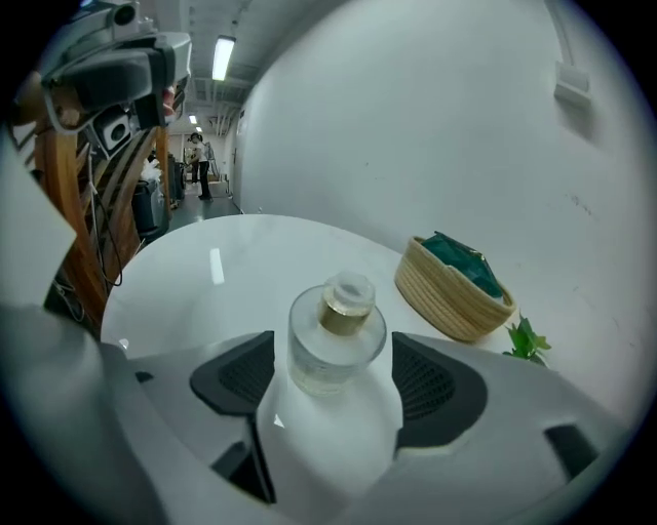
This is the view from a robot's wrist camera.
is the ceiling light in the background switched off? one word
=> No
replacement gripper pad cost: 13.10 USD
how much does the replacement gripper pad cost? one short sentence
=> The replacement gripper pad costs 13.10 USD.
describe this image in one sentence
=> A gripper with two dark pads is positioned around a clear glass bottle on a round white table, with a woven basket and some green leaves nearby and a person standing far back in the room.
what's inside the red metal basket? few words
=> basket is woven and tan, holds something green
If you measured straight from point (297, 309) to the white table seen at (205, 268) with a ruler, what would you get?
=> 22.1 centimetres
